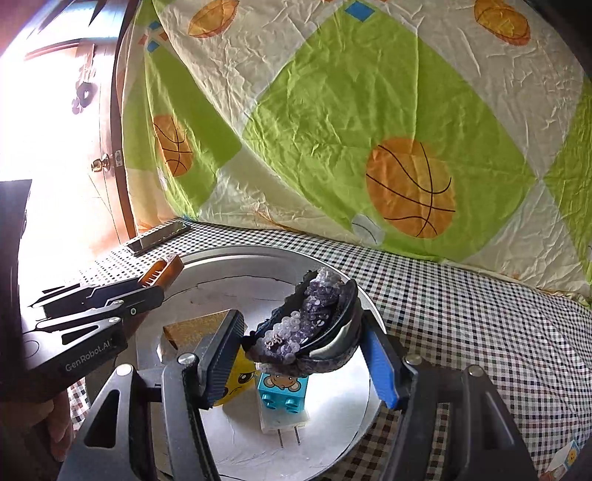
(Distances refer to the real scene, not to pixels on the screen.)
Prompt: Find the distance between the point at 363,69 and the point at 241,398. Roughly is fine. Answer in a sentence.
Response: That's roughly 44 centimetres.

Prompt: Is the point at 319,124 less than 50 centimetres out from the lens? True or false?
Response: True

Prompt: Estimate how far the point at 408,324 lies from the point at 428,134 in the physical scene. Roughly is fine. Tell me briefly.
Response: Roughly 27 centimetres in a straight line.

Prompt: Next, the distance between the point at 282,292 and the point at 318,60. Roughly is fine. Tell me briefly.
Response: Roughly 36 centimetres in a straight line.

Prompt: what depth is the point at 408,324 at
Roughly is fine. Tell me briefly.
Response: Roughly 25 centimetres from the viewpoint.

Prompt: For this image, determine the depth of the point at 282,292. Roughly is fine. Tell me briefly.
Response: 29 centimetres from the camera.

Prompt: I need to know which is nearer the camera, the point at 428,134 or the point at 241,398. Answer in a sentence.
Response: The closer one is the point at 241,398.

Prompt: What's the camera depth reading for the point at 363,69? Roughly is fine. Tell me briefly.
Response: Around 25 centimetres.

